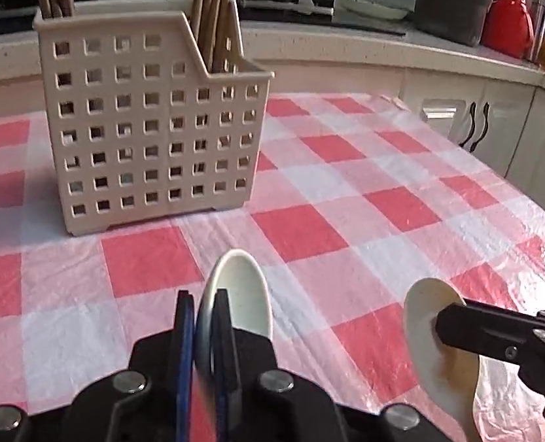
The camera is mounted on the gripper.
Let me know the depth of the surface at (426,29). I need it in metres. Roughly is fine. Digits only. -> 0.86
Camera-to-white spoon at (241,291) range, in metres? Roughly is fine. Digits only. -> 0.14
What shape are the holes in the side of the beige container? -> The holes are roughly square.
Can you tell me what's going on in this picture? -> Black gripper fingers are around a pale spoon-like utensil above a red-and-white checked cloth, with a perforated basket behind and a kitchen counter in the background.
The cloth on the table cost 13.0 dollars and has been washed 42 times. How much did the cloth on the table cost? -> 13.0 dollars
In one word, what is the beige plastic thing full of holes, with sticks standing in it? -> Basket
